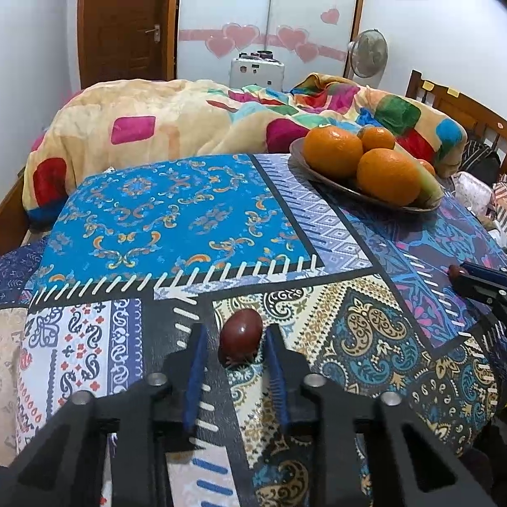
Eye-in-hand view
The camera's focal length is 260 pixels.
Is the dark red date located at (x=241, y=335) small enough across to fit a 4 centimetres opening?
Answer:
yes
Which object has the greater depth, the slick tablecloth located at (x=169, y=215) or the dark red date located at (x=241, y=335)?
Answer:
the slick tablecloth
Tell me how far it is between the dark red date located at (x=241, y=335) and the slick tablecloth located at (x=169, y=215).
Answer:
around 12.7 centimetres
